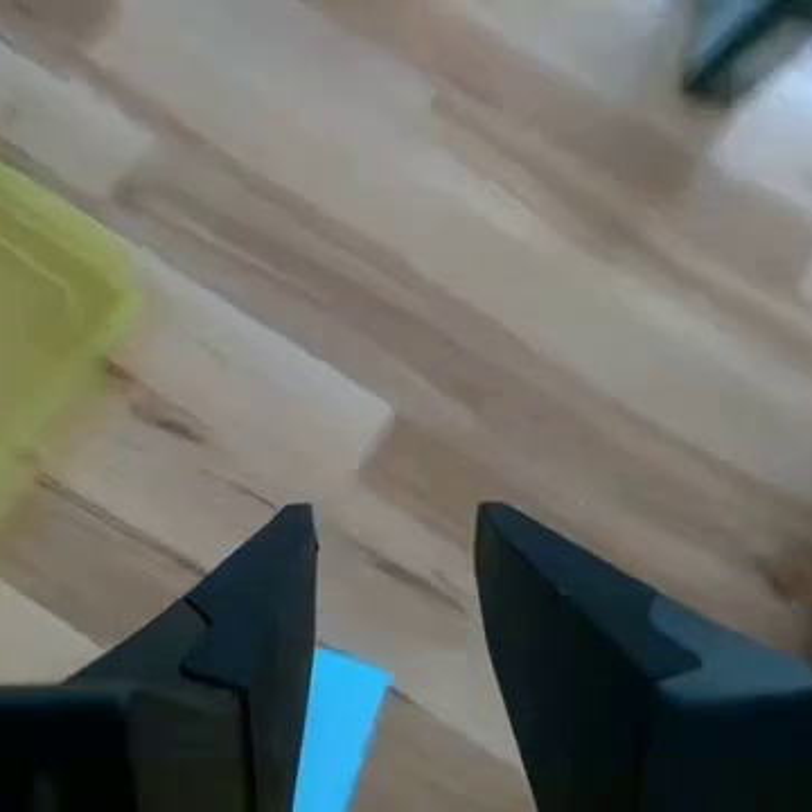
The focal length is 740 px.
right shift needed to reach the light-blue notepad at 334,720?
no
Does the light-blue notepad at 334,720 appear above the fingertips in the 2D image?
no
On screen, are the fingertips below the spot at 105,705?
no
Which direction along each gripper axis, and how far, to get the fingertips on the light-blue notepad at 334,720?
1.2 centimetres to the left; 13.7 centimetres down; 10.7 centimetres forward
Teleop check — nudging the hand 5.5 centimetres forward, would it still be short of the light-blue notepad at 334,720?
yes
